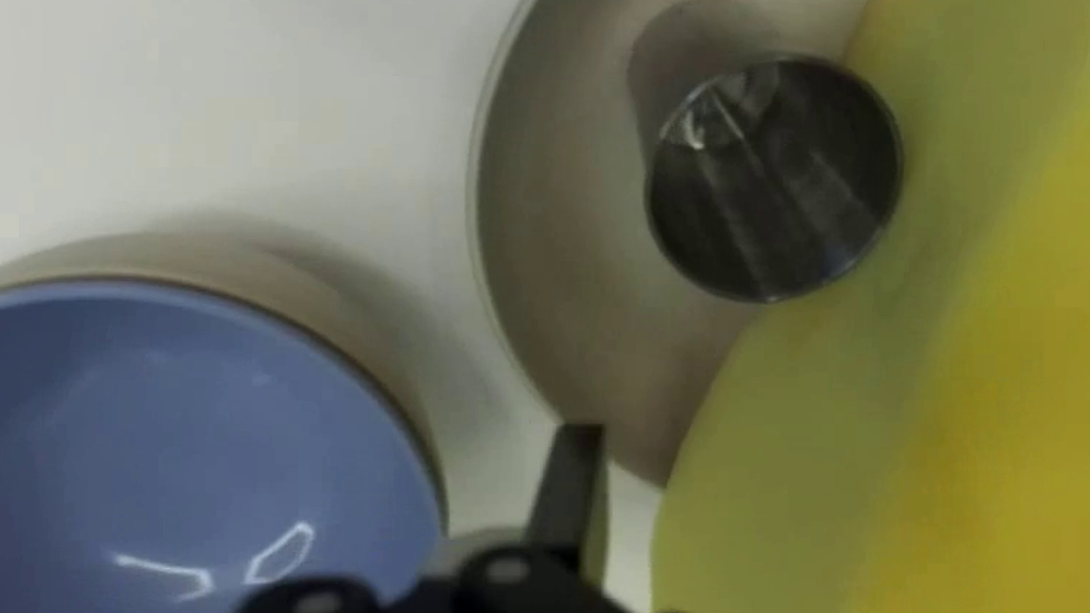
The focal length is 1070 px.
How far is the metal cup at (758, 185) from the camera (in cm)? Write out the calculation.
Real span ≈ 5.8 cm
Edge pixels: (652, 226), (897, 134)
Span in pixels = √((897 - 652)² + (226 - 134)²) = 262 px
Depth = focal length · real span / span in pixels = 1070 · 5.8 / 262 = 23.7 cm
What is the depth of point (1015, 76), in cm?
22.1
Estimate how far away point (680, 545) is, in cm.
29.0
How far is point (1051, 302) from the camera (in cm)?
21.1
